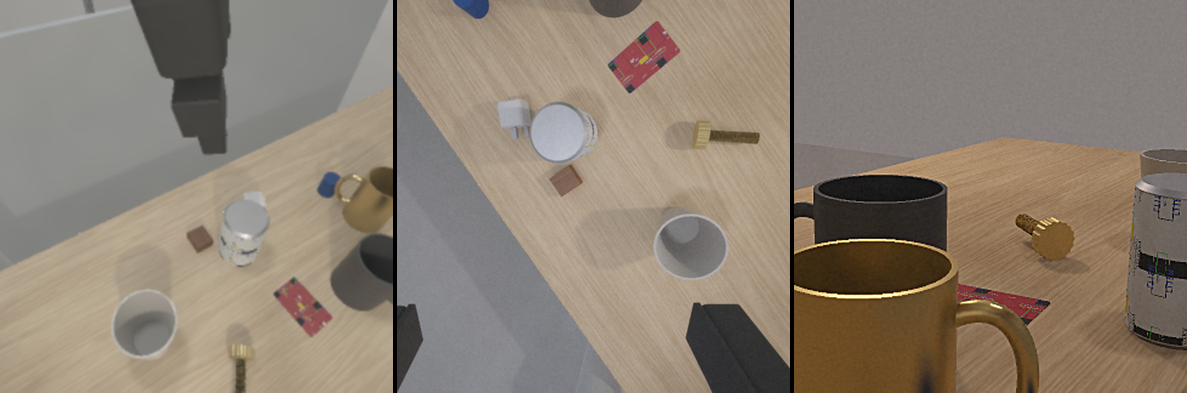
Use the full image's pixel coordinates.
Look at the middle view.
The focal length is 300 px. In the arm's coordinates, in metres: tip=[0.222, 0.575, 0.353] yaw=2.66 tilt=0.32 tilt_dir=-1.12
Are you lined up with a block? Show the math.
Block: pixel (566, 181)
Spot straight below the gripper: (618, 176)
Offset right in the picture ≈ -0.078 m
Offset up in the picture ≈ -0.007 m
Picture right, in the arm's axes = (cos(yaw), sin(yaw)) = (cos(2.66), sin(2.66)) = (-0.886, 0.463)
Picture up, in the arm's axes = (-sin(yaw), cos(yaw)) = (-0.463, -0.886)
Move = offset right × picture right + offset up × picture up = -0.078 × (-0.886, 0.463) + (-0.007) × (-0.463, -0.886) = (0.072, -0.030) m
New position = tip + move = (0.222, 0.575) + (0.072, -0.030) = (0.294, 0.545) m
Distance to move = √(0.072² + (-0.030)²) = 0.078 m
Lined up (within 0.02 m)? 0.078 ≥ 0.02, so no
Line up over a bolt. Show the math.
Bolt: pixel (707, 135)
Spot straight below the gripper: (618, 176)
Offset right in the picture ≈ 0.113 m
Offset up in the picture ≈ 0.064 m
Picture right, in the arm's axes = (cos(yaw), sin(yaw)) = (cos(2.66), sin(2.66)) = (-0.886, 0.463)
Picture up, in the arm's axes = (-sin(yaw), cos(yaw)) = (-0.463, -0.886)
Move = offset right × picture right + offset up × picture up = 0.113 × (-0.886, 0.463) + 0.064 × (-0.463, -0.886) = (-0.130, -0.004) m
New position = tip + move = (0.222, 0.575) + (-0.130, -0.004) = (0.092, 0.571) m
Distance to move = √((-0.130)² + (-0.004)²) = 0.130 m
Lined up before moving (within 0.02 m)? 0.130 ≥ 0.02, so no
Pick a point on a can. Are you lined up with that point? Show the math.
Can: pixel (562, 133)
Spot straight below the gripper: (618, 176)
Offset right in the picture ≈ -0.063 m
Offset up in the picture ≈ 0.065 m
Picture right, in the arm's axes = (cos(yaw), sin(yaw)) = (cos(2.66), sin(2.66)) = (-0.886, 0.463)
Picture up, in the arm's axes = (-sin(yaw), cos(yaw)) = (-0.463, -0.886)
Move = offset right × picture right + offset up × picture up = -0.063 × (-0.886, 0.463) + 0.065 × (-0.463, -0.886) = (0.026, -0.087) m
New position = tip + move = (0.222, 0.575) + (0.026, -0.087) = (0.248, 0.488) m
Distance to move = √(0.026² + (-0.087)²) = 0.091 m
Lined up (within 0.02 m)? 0.091 ≥ 0.02, so no
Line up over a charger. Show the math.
Charger: pixel (514, 116)
Spot straight below the gripper: (618, 176)
Offset right in the picture ≈ -0.151 m
Offset up in the picture ≈ 0.089 m
Picture right, in the arm's axes = (cos(yaw), sin(yaw)) = (cos(2.66), sin(2.66)) = (-0.886, 0.463)
Picture up, in the arm's axes = (-sin(yaw), cos(yaw)) = (-0.463, -0.886)
Move = offset right × picture right + offset up × picture up = -0.151 × (-0.886, 0.463) + 0.089 × (-0.463, -0.886) = (0.093, -0.149) m
New position = tip + move = (0.222, 0.575) + (0.093, -0.149) = (0.315, 0.426) m
Distance to move = √(0.093² + (-0.149)²) = 0.176 m
Lined up before moving (within 0.02 m)? 0.176 ≥ 0.02, so no
